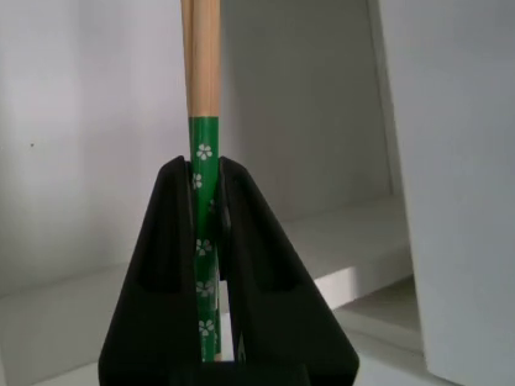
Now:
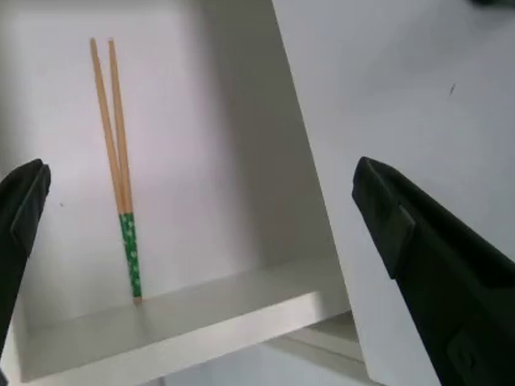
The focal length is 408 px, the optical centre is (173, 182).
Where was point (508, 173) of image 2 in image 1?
out of view
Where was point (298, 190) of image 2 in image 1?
[308, 146]
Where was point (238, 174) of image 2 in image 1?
[248, 122]
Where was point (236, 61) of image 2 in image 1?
out of view
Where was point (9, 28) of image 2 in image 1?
out of view
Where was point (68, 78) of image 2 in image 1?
out of view
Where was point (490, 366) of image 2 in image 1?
on the gripper
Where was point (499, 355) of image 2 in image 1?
on the gripper
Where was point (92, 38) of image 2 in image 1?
out of view
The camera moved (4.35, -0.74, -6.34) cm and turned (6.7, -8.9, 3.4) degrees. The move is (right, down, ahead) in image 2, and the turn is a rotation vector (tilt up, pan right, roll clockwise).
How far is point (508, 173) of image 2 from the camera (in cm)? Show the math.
Same point in image 1: out of view, so can't triangulate
Depth by eye ≈ 13.0 cm
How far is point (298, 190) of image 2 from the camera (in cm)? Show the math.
Same point in image 1: (308, 146)
Lens distortion: small
Without the rotation = (308, 146) rotated by (-6.7, 8.9, -3.4) degrees = (381, 183)
Disparity in x = 381 − 298 = 83 px
Pixels from centre = 381 − 173 = 208 px
Depth = (focal length × move right − pixels from centre × move ahead) / disparity = (408 × 4.35 − 208 × (-6.34)) / 83 = (1774.8 − (-1318.72)) / 83 = 3093.52 / 83 = 37.3 cm
